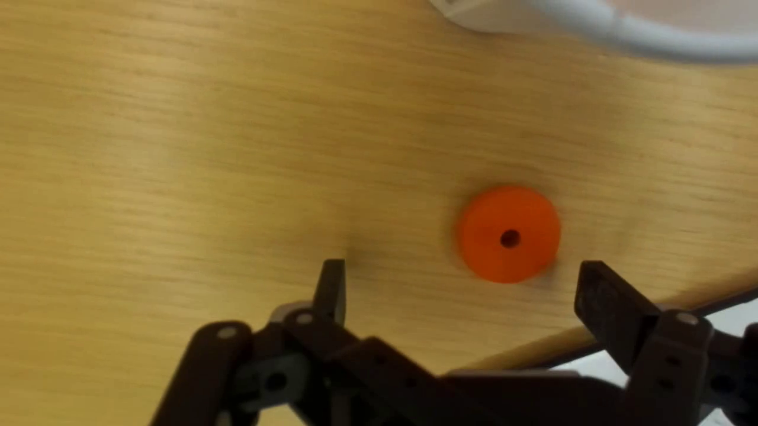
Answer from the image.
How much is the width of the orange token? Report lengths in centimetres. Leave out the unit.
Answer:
4
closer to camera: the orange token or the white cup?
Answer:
white cup
